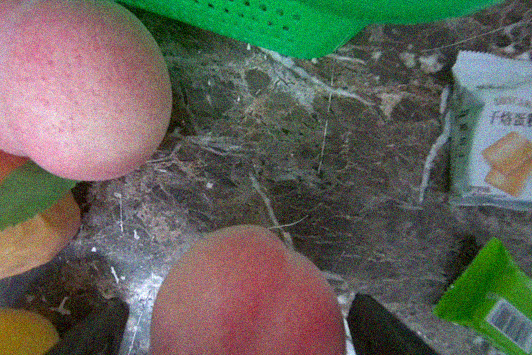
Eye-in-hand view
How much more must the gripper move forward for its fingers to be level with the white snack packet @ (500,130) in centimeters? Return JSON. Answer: {"answer_cm": 6.6}
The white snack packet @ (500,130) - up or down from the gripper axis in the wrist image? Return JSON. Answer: {"answer": "up"}
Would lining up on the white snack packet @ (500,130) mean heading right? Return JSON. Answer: {"answer": true}
